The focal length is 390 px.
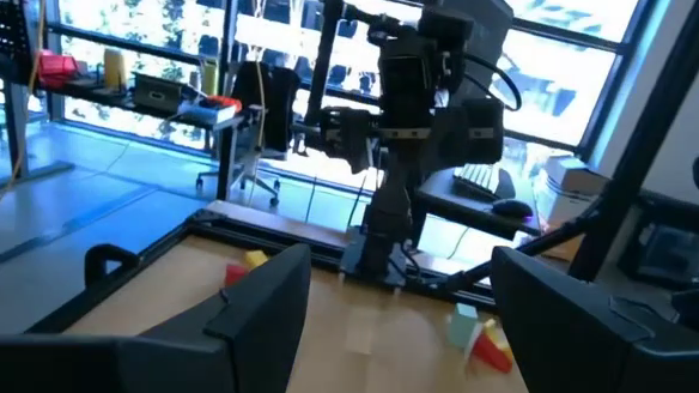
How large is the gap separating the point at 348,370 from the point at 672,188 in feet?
11.024

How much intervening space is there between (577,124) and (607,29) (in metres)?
0.791

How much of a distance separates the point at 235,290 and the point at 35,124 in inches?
192.26

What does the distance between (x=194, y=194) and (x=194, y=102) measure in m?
1.274

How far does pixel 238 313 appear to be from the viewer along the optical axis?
0.067 metres

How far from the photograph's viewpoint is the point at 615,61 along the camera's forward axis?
318.3 centimetres

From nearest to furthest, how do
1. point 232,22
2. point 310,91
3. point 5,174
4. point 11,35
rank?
point 310,91 < point 11,35 < point 5,174 < point 232,22

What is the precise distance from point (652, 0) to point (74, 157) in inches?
193.45

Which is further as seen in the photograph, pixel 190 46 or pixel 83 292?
pixel 190 46

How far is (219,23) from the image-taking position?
11.006 feet

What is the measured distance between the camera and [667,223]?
10.260 ft

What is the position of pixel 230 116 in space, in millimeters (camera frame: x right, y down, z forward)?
(-683, -457, 2245)

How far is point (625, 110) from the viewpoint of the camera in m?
3.044

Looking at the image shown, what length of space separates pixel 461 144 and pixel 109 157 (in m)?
3.865

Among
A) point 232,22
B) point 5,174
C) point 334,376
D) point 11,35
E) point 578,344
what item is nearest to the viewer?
point 578,344

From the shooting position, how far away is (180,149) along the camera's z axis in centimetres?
374.1

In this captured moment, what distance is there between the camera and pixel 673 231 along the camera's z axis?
3.097m

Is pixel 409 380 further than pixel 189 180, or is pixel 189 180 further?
pixel 189 180

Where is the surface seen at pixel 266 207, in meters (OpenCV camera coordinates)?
(-0.641, 0.089, 3.017)

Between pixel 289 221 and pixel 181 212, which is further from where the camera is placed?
pixel 181 212

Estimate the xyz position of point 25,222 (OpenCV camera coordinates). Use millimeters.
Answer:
(-1921, 153, 2339)

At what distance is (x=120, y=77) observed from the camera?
2175 millimetres

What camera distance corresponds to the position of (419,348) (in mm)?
604
